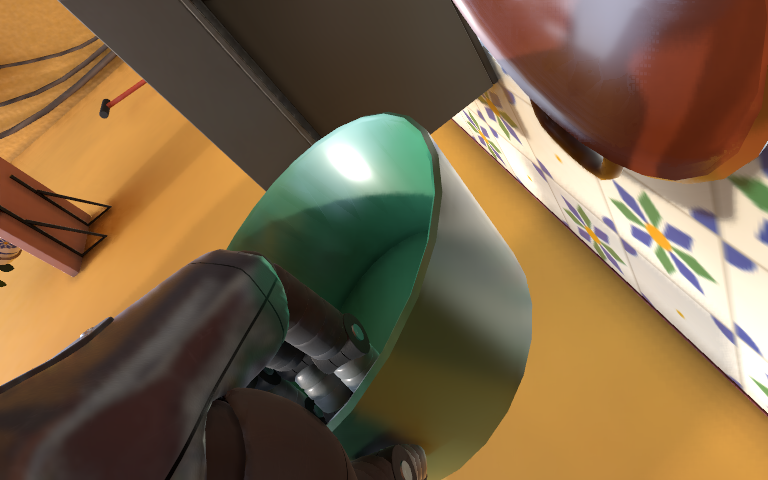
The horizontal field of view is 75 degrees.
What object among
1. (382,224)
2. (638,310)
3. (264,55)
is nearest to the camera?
(382,224)

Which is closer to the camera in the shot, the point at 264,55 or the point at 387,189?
the point at 387,189

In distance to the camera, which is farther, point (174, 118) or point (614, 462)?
point (174, 118)

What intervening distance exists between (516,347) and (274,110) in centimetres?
21.2

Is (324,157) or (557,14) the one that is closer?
(557,14)

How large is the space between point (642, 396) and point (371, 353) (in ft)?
1.160

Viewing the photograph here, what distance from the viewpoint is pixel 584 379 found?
18.25 inches

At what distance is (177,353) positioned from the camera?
0.092m

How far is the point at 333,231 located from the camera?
0.973ft

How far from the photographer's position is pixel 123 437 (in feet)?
0.239

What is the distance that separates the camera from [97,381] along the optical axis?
79 mm

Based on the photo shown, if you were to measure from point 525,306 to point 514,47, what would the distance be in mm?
106

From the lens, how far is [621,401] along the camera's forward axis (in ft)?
1.433

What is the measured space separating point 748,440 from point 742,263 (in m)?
0.212

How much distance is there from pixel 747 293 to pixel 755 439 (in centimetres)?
18.3

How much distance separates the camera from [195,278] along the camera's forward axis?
118 millimetres

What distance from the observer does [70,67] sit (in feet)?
7.891

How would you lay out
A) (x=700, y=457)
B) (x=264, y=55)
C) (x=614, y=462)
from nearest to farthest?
(x=264, y=55), (x=700, y=457), (x=614, y=462)

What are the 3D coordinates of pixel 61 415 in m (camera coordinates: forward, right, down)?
(0.071, -0.045, 0.025)

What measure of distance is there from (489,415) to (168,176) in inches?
50.27

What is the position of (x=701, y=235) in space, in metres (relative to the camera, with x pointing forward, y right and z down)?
(0.267, 0.168, -0.002)

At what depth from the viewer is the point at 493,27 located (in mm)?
204

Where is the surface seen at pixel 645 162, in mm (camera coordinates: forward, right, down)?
(153, 80, -24)
